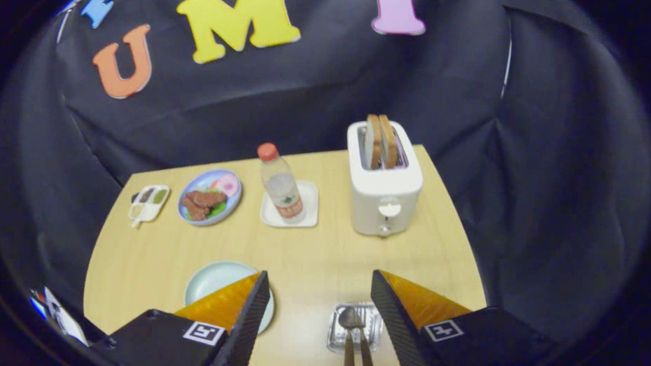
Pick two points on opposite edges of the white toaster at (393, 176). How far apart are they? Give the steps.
Actual size ≈ 11.8 cm
Edge pixels: (350, 180), (422, 175)
Apparent size = √((422 - 350)² + (180 - 175)²) = 72 px
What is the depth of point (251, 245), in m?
0.468
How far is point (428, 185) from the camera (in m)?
0.529
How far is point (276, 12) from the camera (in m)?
0.437
